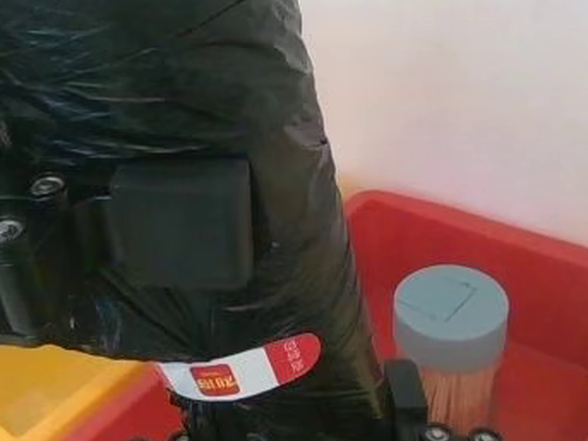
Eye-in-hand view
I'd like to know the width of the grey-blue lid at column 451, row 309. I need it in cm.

4.7

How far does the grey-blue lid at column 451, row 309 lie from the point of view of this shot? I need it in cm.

29.2

